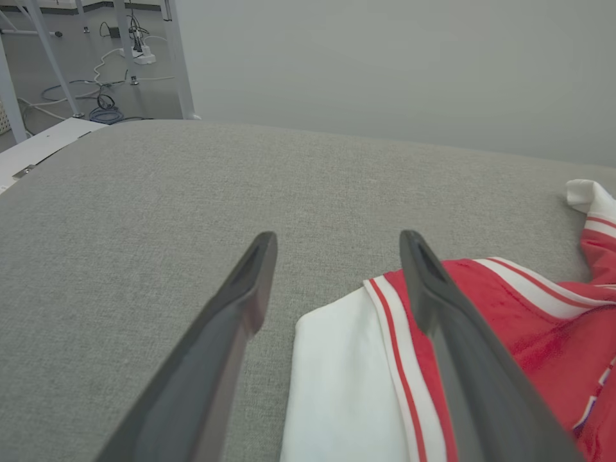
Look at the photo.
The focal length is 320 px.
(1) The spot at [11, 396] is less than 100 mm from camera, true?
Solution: Nope
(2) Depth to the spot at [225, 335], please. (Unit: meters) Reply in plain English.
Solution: Seen from the camera, the spot at [225, 335] lies at a depth of 0.069 m.
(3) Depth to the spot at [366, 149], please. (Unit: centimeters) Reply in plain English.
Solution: From the lens, the spot at [366, 149] is about 38.2 cm away.
